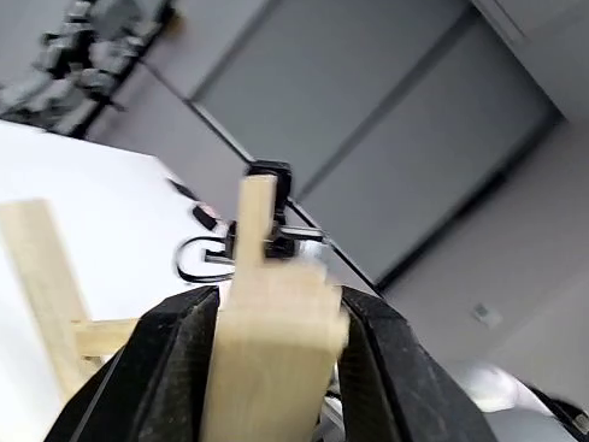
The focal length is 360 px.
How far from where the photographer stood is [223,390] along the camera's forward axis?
73mm

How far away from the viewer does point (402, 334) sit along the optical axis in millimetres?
72

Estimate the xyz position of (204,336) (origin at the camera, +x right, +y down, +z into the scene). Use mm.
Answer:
(-21, 27, 81)

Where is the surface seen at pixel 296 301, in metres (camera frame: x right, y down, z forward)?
(0.001, 0.018, 0.080)

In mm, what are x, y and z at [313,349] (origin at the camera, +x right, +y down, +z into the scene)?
(4, 26, 71)

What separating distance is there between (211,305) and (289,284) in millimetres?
20

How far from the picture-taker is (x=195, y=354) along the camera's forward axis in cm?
7.5

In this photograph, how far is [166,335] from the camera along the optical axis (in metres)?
0.066

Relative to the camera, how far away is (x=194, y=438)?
73mm

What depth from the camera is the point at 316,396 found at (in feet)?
0.246

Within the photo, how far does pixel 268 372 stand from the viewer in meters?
0.072

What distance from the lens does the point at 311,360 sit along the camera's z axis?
72mm

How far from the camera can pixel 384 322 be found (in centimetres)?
7.5
